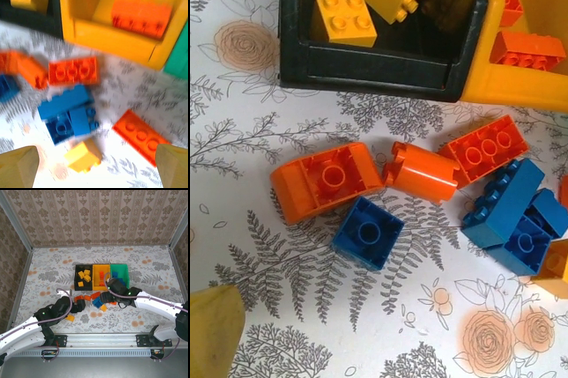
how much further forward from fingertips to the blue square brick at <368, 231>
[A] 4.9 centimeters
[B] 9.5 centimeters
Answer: B
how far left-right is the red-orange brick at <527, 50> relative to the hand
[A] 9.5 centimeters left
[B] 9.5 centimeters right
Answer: B
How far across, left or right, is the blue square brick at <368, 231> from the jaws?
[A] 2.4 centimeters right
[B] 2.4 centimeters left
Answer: B
